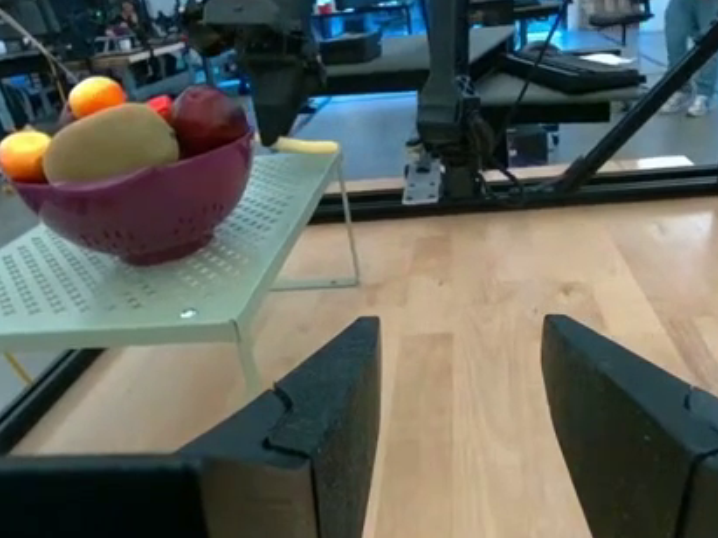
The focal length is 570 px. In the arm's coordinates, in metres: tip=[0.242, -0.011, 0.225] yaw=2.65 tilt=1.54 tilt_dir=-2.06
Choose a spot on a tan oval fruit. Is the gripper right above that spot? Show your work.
Tan oval fruit: pixel (119, 142)
Spot straight below the gripper: below the image
Gap right in the image ≈ -0.165 m
Gap up in the image ≈ 0.207 m
Image right, in the arm's axes = (cos(yaw), sin(yaw)) = (cos(2.65), sin(2.65)) = (-0.882, 0.472)
Image up, in the arm's axes = (-sin(yaw), cos(yaw)) = (-0.472, -0.882)
Move = gap right · image right + gap up · image up = -0.165 · (-0.882, 0.472) + 0.207 · (-0.472, -0.882) = (0.048, -0.260) m
Target = tip + move = (0.242, -0.011) + (0.048, -0.260) = (0.290, -0.271) m
Distance to move = √(0.048² + (-0.260)²) = 0.264 m
Lined up (within 0.02 m)? 0.264 ≥ 0.02, so no
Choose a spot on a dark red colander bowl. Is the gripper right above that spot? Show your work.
Dark red colander bowl: pixel (144, 215)
Spot straight below the gripper: below the image
Gap right in the image ≈ -0.161 m
Gap up in the image ≈ 0.204 m
Image right, in the arm's axes = (cos(yaw), sin(yaw)) = (cos(2.65), sin(2.65)) = (-0.882, 0.472)
Image up, in the arm's axes = (-sin(yaw), cos(yaw)) = (-0.472, -0.882)
Move = gap right · image right + gap up · image up = -0.161 · (-0.882, 0.472) + 0.204 · (-0.472, -0.882) = (0.046, -0.256) m
Target = tip + move = (0.242, -0.011) + (0.046, -0.256) = (0.288, -0.267) m
Distance to move = √(0.046² + (-0.256)²) = 0.260 m
Lined up (within 0.02 m)? 0.260 ≥ 0.02, so no
